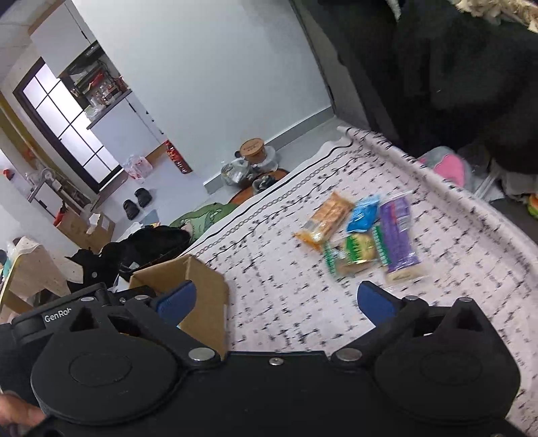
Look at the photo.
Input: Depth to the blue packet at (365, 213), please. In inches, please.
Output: 13.3 inches
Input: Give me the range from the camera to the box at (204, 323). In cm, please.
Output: 30.3 centimetres
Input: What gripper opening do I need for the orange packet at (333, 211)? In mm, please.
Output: 42 millimetres
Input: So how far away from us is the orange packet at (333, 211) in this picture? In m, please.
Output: 0.365 metres
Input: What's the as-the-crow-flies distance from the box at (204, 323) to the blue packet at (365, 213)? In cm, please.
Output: 26.6 centimetres
